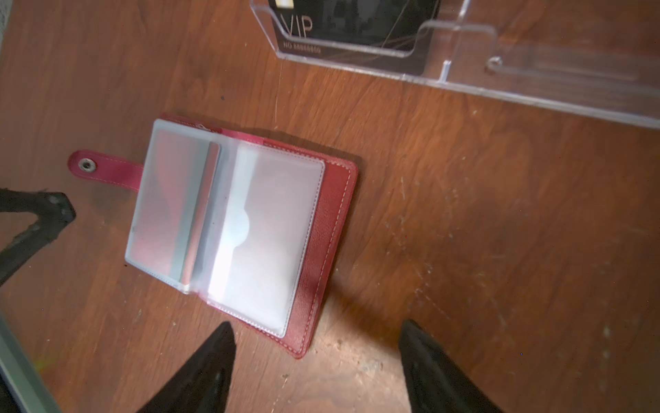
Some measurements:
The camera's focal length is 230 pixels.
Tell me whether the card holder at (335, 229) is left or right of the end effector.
right

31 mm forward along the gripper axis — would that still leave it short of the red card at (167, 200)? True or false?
True.

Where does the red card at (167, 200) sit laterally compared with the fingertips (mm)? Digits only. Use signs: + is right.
-95

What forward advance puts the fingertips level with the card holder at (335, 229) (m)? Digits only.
0.041

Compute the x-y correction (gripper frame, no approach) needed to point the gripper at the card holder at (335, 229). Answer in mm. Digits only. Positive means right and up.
(12, 20)

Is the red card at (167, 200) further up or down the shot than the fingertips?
Up.

